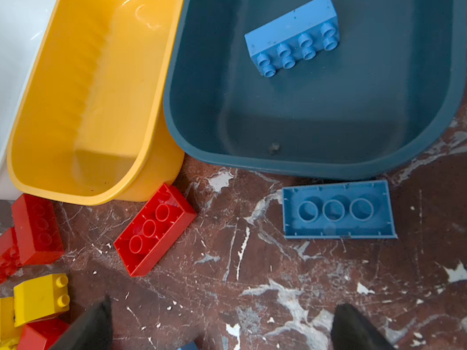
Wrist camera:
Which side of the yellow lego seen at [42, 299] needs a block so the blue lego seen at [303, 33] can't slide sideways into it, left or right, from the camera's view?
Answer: Right.
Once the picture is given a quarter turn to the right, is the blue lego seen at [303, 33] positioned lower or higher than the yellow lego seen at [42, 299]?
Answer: Lower.
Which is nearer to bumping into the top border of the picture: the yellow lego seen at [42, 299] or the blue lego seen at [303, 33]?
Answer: The blue lego.
